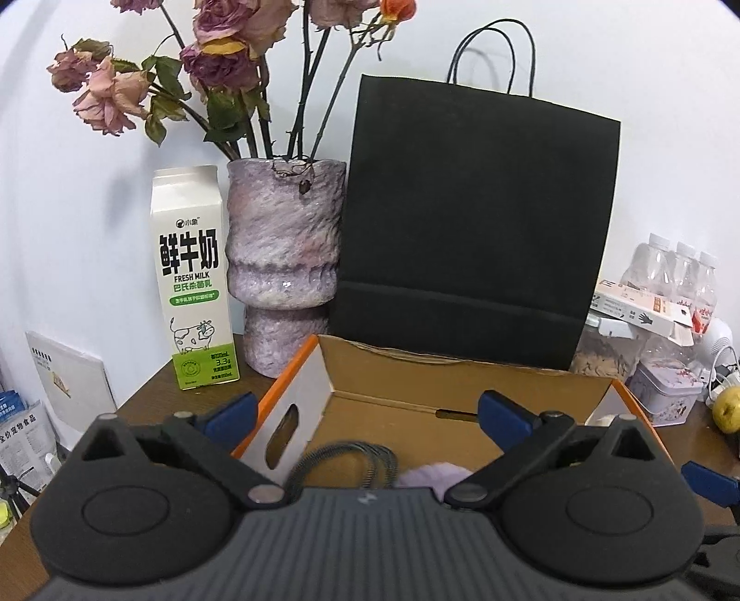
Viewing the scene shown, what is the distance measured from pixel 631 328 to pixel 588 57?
0.35 metres

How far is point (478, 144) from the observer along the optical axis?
268 millimetres

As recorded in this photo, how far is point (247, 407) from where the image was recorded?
12.8 centimetres

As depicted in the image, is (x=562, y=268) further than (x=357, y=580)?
Yes

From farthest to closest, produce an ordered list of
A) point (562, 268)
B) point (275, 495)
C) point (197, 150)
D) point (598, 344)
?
point (197, 150), point (598, 344), point (562, 268), point (275, 495)

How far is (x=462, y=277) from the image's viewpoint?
312mm

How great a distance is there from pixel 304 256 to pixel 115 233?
42.2 centimetres

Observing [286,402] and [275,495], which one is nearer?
[275,495]

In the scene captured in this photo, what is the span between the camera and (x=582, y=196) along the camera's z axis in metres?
0.26

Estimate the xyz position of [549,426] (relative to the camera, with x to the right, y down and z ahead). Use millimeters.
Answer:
(53, 34, 86)

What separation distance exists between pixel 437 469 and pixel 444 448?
8.4 cm

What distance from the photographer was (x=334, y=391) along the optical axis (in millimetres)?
362

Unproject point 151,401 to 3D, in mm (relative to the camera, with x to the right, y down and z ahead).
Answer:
(-236, 101, 313)

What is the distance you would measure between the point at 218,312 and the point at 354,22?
300mm

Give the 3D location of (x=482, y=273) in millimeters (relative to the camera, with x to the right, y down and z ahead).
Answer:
(106, -32, 308)

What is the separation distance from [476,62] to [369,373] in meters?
0.39

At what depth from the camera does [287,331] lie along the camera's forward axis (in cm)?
36.4

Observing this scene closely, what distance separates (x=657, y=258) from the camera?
0.34m

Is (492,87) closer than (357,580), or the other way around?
(357,580)

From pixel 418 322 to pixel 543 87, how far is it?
1.088 feet

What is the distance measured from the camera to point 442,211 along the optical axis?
296 mm

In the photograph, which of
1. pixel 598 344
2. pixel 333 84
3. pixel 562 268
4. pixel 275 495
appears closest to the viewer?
pixel 275 495

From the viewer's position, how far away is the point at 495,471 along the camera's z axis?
67mm
